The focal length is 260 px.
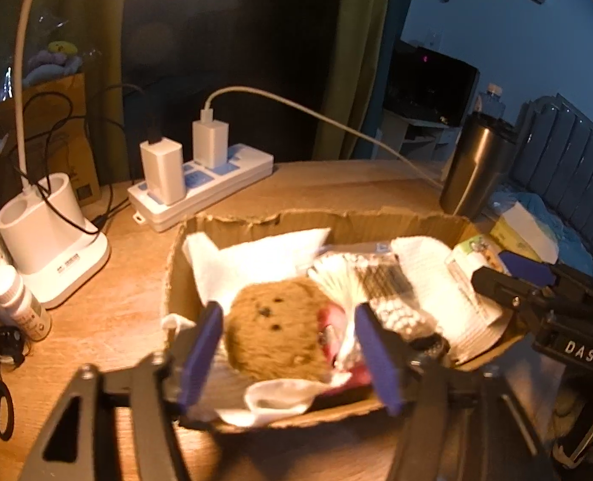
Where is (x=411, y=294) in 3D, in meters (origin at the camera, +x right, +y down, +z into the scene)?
(0.070, 0.033, 0.146)

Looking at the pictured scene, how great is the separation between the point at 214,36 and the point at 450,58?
149.7 centimetres

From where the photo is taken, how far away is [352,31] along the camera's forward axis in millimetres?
599

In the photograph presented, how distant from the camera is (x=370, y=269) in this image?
15.3 centimetres

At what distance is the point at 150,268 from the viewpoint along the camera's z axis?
0.674ft

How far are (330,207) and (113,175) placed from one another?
1.136 feet

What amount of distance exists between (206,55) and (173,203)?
0.50 meters

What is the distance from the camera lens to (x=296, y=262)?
171 mm

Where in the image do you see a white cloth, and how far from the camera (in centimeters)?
(262,257), 16.7 centimeters

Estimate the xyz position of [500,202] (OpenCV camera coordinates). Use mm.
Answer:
(410, -77, 400)

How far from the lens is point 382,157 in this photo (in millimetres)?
1114

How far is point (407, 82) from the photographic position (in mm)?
1303

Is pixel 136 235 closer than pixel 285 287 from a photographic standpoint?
No

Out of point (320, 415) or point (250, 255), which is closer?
point (320, 415)

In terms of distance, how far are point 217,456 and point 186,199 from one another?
0.756 ft

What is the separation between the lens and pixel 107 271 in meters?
0.19

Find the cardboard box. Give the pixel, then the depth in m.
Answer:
[323, 218], 0.185 m

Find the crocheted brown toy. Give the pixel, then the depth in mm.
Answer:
[277,335], 118 mm

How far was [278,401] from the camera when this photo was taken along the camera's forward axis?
0.299ft

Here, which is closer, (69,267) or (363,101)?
(69,267)
